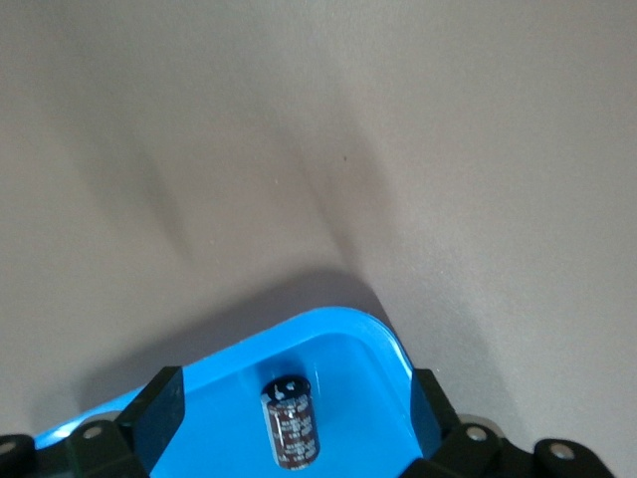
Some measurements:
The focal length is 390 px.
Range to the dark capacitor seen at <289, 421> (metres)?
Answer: 0.217
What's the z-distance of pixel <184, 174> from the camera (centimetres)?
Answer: 21.5
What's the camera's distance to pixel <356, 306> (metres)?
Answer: 0.230
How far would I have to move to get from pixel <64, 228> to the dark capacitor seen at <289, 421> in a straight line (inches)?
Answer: 6.9
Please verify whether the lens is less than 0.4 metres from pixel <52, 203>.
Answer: Yes
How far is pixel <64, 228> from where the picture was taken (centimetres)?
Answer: 22.9
